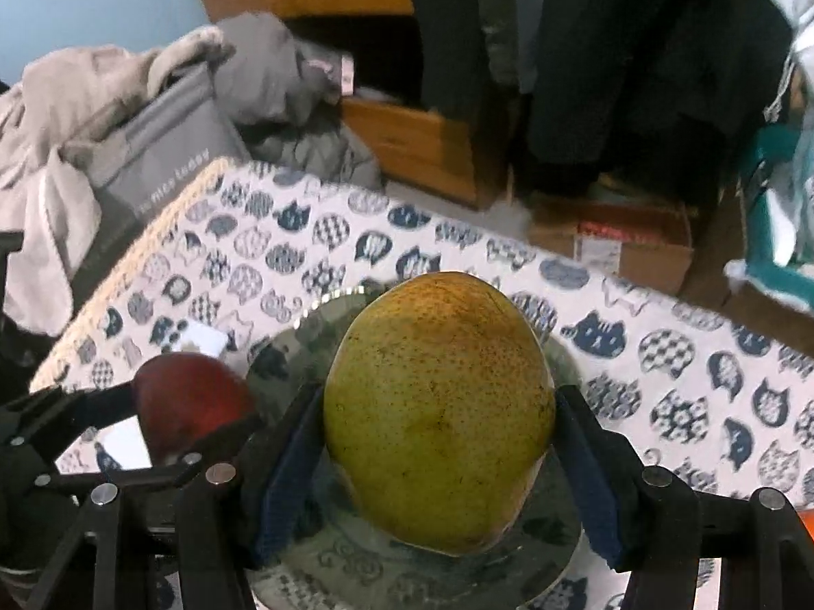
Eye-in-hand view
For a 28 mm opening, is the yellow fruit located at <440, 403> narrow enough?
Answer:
No
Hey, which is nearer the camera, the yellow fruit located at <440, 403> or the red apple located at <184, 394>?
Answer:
The yellow fruit
